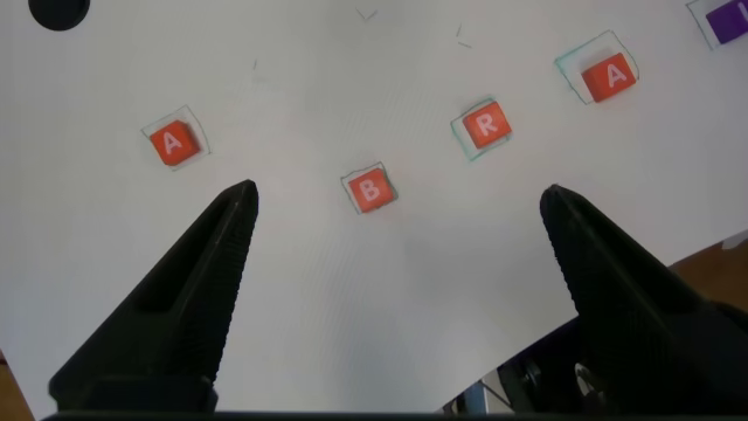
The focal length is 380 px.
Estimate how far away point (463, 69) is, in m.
0.33
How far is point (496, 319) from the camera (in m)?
0.34
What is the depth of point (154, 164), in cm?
34.6
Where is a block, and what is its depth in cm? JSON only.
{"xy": [609, 77], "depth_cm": 31.4}
